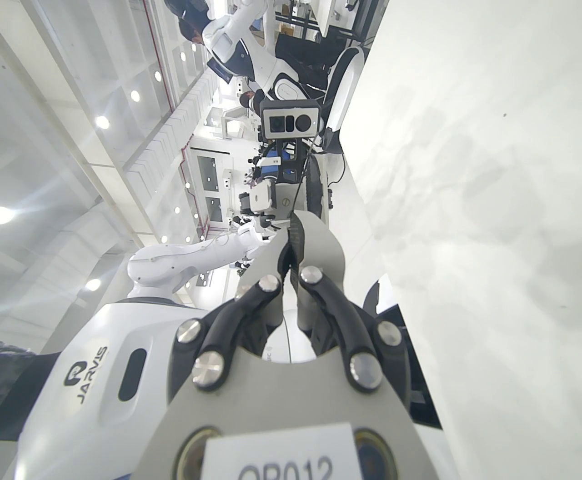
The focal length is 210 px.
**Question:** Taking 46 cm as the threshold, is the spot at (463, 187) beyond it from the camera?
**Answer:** No

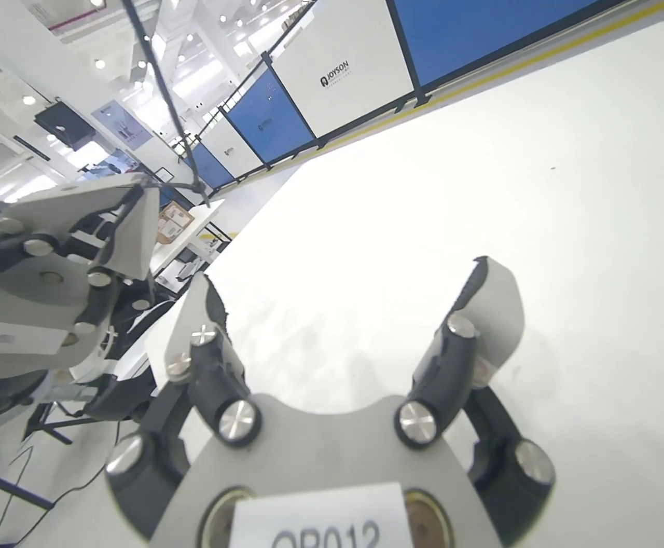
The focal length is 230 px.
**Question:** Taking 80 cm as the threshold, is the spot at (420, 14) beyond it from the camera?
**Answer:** Yes

